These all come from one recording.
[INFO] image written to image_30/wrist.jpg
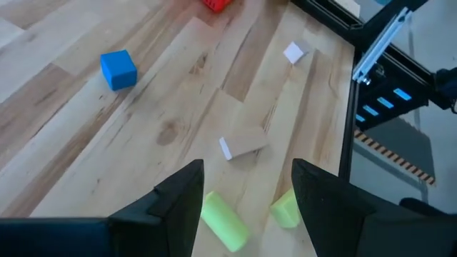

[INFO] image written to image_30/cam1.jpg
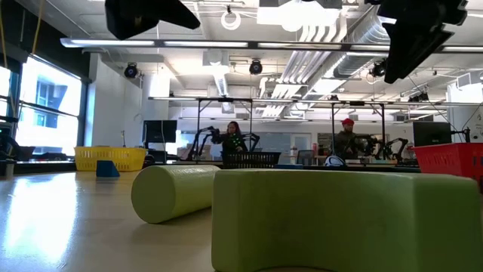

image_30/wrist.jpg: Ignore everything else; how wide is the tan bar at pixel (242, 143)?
about 2.9 centimeters
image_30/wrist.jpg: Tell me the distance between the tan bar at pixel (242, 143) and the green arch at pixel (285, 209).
about 9.4 centimeters
